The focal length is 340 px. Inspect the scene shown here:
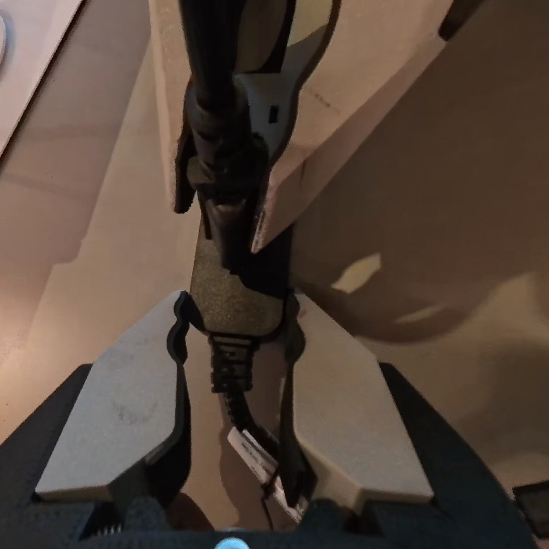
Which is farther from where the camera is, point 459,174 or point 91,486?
point 459,174

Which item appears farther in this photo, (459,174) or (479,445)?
(459,174)

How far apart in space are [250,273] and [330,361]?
0.160 ft

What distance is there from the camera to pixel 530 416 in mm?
129

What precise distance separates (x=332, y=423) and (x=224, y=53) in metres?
0.078

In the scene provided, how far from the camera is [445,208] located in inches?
6.20

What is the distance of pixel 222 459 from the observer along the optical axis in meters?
0.148

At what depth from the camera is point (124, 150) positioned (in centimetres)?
21.2

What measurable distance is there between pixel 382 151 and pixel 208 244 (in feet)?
0.307

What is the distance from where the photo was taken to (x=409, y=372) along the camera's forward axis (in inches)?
5.59

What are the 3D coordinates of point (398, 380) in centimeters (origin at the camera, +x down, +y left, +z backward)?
(2.8, -3.1, -8.9)

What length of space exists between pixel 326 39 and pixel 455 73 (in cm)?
11.2

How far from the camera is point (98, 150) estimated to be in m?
0.218

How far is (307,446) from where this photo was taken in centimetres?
6.7

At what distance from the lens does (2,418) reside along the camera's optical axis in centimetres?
18.3

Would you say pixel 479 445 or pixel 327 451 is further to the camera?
pixel 479 445

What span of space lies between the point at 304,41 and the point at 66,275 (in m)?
0.184

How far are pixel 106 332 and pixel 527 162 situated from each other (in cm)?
20.9

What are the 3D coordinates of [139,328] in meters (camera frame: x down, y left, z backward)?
(0.017, 0.042, -0.101)

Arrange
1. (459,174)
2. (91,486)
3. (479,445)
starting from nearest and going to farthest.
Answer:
1. (91,486)
2. (479,445)
3. (459,174)

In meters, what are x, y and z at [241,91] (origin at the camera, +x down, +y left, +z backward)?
(-0.039, 0.008, -0.082)

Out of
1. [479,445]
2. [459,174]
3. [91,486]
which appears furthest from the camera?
[459,174]

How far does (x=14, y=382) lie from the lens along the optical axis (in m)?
0.188
